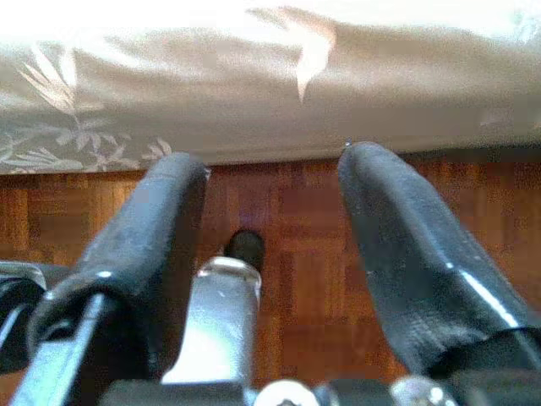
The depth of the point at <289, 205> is 64.2cm.
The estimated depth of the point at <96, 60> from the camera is 21.8cm.
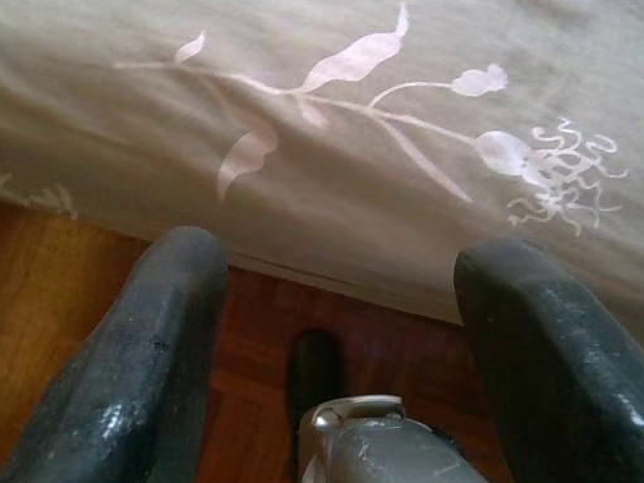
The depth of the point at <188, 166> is 28.2cm.
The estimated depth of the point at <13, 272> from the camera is 69.6cm.
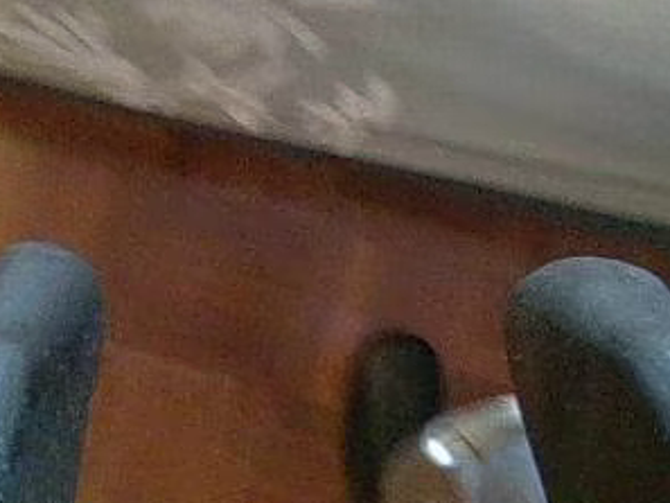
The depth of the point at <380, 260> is 67.6cm.
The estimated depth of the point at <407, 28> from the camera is 36.6cm.
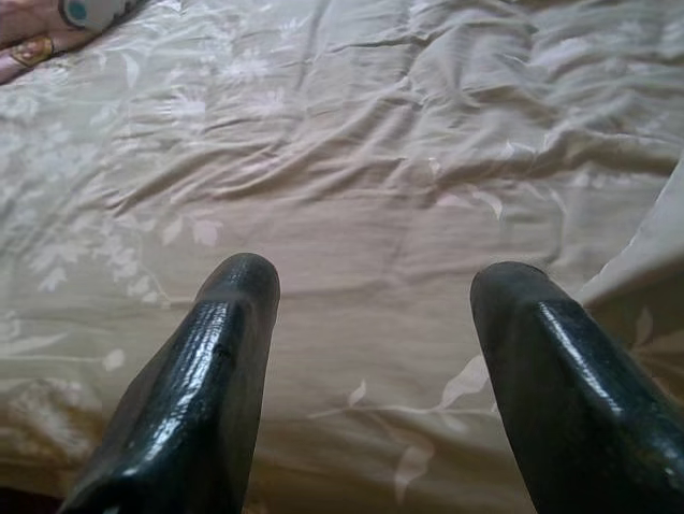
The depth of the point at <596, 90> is 45.9cm.
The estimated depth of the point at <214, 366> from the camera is 6.1cm.
